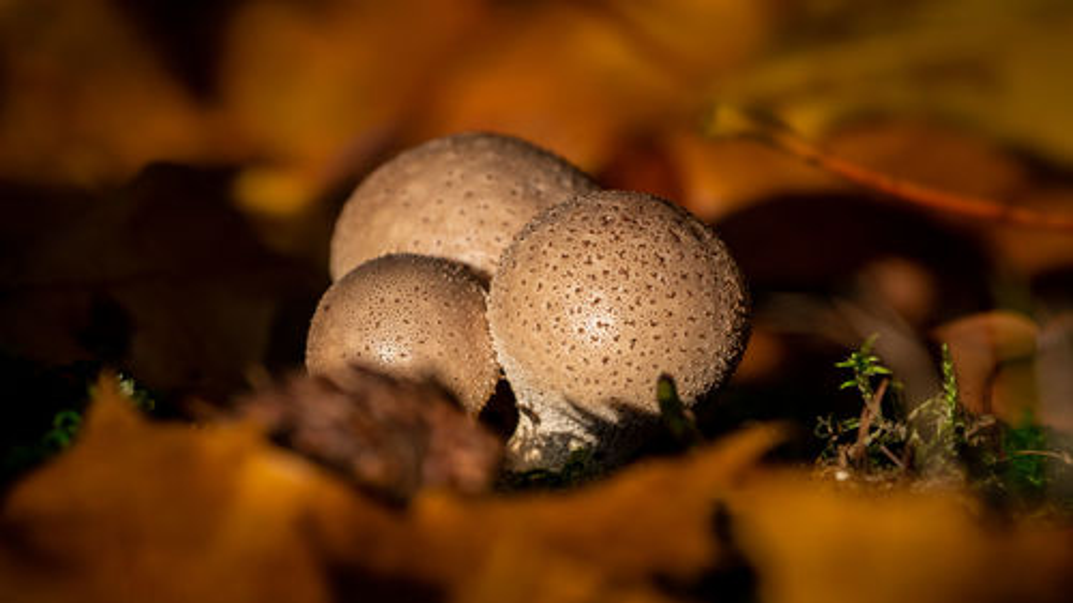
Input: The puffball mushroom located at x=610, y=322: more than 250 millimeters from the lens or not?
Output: No.
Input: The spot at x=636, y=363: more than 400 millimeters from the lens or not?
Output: No.
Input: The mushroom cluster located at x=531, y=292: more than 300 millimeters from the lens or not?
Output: No.
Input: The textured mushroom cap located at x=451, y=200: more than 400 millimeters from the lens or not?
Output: No.
